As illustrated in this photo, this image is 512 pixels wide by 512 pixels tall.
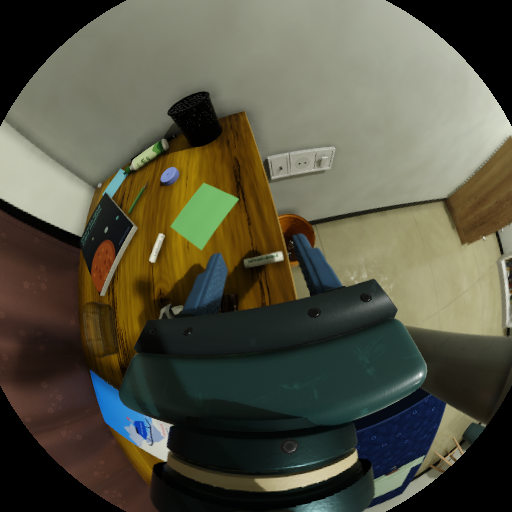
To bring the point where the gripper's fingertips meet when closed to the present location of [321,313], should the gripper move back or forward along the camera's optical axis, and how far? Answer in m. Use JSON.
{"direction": "back", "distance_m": 0.098}

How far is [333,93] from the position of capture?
24.2cm

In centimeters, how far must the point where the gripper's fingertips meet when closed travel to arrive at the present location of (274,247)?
5.2

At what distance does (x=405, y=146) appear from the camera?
0.376 m

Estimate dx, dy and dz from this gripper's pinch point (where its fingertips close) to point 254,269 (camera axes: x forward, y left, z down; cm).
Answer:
(4.5, 0.4, 1.8)

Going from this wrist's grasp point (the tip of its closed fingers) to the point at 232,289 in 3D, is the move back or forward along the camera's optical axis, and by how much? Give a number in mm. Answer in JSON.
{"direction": "forward", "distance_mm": 44}

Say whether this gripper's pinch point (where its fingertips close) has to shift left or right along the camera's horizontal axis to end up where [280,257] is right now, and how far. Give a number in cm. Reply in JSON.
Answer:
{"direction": "right", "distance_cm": 2.4}

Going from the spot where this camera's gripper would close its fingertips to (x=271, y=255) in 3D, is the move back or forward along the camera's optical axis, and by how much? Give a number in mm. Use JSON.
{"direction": "forward", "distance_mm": 35}

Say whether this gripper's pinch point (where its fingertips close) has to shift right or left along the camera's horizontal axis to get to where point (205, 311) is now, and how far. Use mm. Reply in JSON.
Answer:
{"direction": "left", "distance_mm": 32}

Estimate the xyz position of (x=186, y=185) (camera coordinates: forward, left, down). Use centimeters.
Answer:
(25.2, 11.4, -11.5)

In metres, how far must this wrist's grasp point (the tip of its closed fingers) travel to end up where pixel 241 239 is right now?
0.063

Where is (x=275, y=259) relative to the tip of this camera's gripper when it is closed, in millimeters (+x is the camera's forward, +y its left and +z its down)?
(34, -19, 6)

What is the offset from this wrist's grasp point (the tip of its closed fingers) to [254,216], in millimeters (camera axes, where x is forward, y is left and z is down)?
(62, 4, -48)

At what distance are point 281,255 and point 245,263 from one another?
0.040 metres

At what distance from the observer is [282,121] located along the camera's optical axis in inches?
12.93

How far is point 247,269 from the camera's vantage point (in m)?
0.199

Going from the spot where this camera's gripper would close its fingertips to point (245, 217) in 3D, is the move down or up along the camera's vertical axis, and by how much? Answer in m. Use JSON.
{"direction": "up", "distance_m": 0.047}

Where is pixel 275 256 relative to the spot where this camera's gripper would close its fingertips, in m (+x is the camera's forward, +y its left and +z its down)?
(0.034, -0.019, 0.003)
